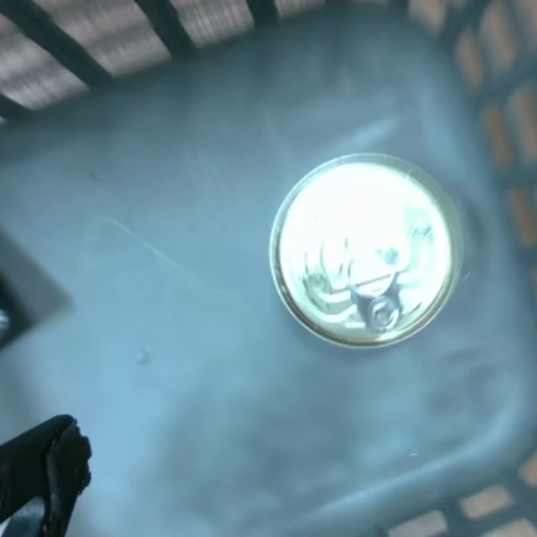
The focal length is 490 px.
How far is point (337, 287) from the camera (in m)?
0.191
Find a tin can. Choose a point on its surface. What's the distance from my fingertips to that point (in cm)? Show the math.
Where the fingertips would meet: at (322, 440), depth ~ 9.5 cm
Tin can: at (367, 233), depth ~ 19.0 cm
Forward = object depth - fingertip depth = 19.0 - 9.5 = 9.5 cm
Right of the fingertips ~ 1.7 cm
Down from the fingertips ~ -4.8 cm
Distance = sqrt(forward**2 + right**2 + down**2) = sqrt(9.5**2 + 1.7**2 + (-4.8)**2) = 10.8 cm
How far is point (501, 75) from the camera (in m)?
0.173
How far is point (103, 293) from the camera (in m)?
0.219
